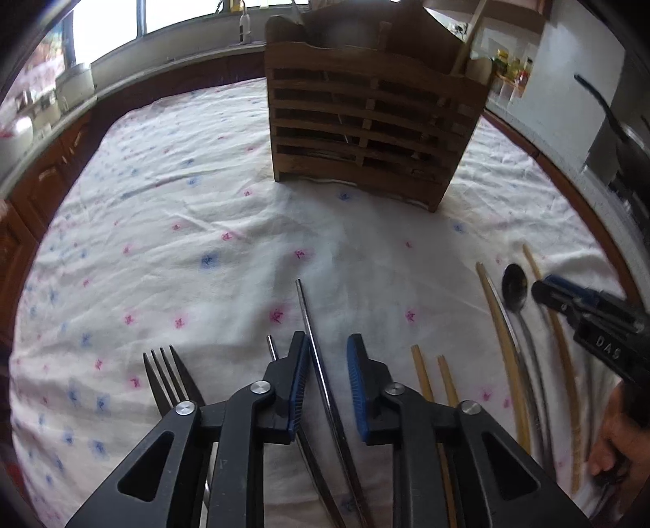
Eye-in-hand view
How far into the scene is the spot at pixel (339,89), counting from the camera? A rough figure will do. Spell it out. Thirteen centimetres
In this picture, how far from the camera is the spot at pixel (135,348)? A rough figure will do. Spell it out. Eleven centimetres
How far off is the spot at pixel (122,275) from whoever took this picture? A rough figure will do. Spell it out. Thirteen centimetres
